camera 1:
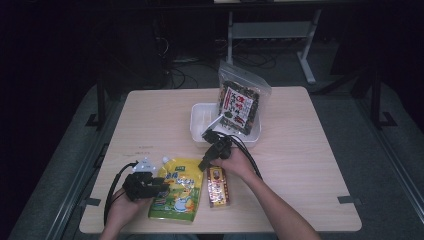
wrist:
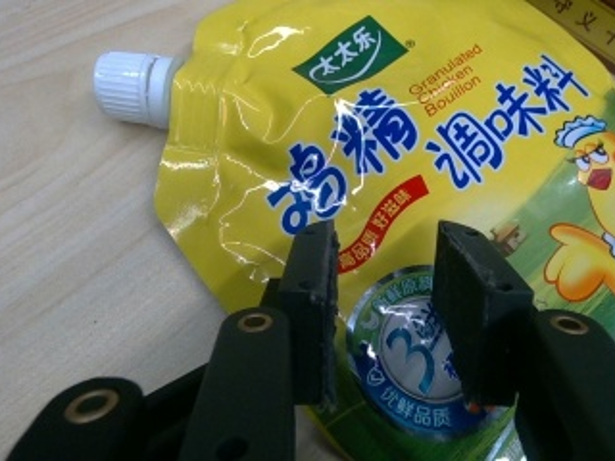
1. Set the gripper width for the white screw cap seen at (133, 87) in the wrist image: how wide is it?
2.2 centimetres
